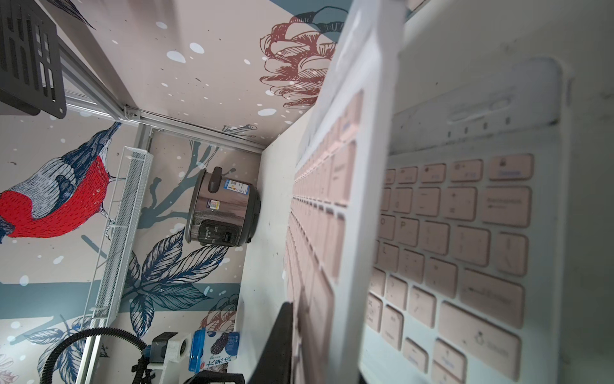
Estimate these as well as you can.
Question: Could you estimate how far the spot at pixel (501, 67) is from the camera? Tell me briefly.
Answer: That's 0.123 m.

Question: Could you estimate how far the spot at pixel (108, 275) is from the camera? Tell me briefly.
Answer: That's 0.596 m.

Question: Could you estimate how far the spot at pixel (247, 74) is from the camera? Tell me briefly.
Answer: That's 0.398 m.

Question: Could you estimate how far the spot at pixel (107, 148) is from the camera? Tell me briefly.
Answer: That's 0.631 m.

Question: Could you estimate how far the spot at pixel (186, 65) is from the camera? Tell me briefly.
Answer: That's 0.406 m.

Question: Could you estimate how far the spot at pixel (314, 20) is from the camera? Tell me briefly.
Answer: That's 0.264 m.

Question: Please tell me the depth of the spot at pixel (267, 238) as seen from the camera. Tell me briefly.
Answer: About 0.505 m.

